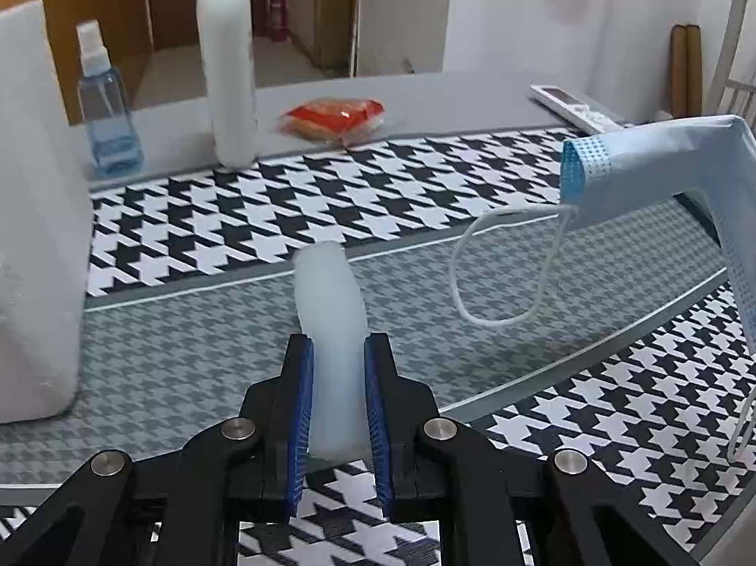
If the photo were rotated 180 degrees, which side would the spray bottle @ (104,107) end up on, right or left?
right
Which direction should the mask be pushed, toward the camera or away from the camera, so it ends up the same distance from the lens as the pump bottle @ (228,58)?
away from the camera
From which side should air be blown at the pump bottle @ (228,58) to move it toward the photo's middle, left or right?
left
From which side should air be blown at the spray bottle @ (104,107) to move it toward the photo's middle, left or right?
left
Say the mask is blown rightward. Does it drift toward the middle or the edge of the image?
the edge
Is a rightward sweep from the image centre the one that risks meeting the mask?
yes
